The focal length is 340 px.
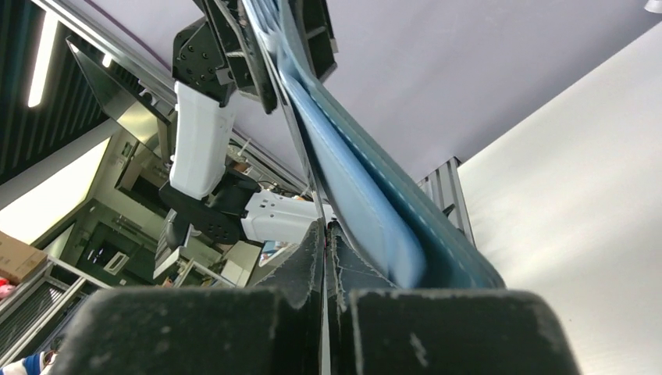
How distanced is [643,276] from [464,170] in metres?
0.36

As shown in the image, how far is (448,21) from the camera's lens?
564mm

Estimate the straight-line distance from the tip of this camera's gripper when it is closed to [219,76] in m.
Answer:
0.23

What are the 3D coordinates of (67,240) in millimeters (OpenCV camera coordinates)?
(-3299, 648, 4212)

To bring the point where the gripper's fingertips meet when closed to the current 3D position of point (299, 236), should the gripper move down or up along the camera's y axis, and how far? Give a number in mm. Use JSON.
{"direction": "down", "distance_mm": 49}

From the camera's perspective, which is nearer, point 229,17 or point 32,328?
point 229,17

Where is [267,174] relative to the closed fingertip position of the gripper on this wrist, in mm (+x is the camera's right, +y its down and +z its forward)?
(-144, -50, 646)

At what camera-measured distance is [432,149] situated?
2.342 feet

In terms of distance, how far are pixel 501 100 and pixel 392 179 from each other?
24.75 inches

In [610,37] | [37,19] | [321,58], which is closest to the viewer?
[321,58]

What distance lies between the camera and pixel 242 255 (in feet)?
15.31

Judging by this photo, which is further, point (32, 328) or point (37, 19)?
point (32, 328)

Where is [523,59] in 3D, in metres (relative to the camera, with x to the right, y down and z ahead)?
(0.334, -0.222, 0.577)

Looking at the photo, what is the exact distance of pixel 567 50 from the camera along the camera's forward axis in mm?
555

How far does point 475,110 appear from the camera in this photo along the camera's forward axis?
646 mm

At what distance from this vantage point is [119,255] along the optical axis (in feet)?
14.85

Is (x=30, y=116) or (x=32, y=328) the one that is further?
(x=30, y=116)

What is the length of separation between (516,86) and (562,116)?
0.11 m

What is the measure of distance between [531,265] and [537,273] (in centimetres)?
1.5

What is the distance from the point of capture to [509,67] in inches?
23.14

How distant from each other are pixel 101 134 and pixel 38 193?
3.097ft

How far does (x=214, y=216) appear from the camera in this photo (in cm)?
45.9

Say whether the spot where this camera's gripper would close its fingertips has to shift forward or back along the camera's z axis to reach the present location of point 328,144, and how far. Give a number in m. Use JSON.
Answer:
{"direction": "back", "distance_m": 0.046}

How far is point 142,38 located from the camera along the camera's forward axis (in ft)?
2.24

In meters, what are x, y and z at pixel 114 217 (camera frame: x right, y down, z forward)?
(-2.907, 0.390, 4.531)

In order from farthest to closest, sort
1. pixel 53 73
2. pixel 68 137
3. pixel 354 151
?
pixel 68 137 → pixel 53 73 → pixel 354 151
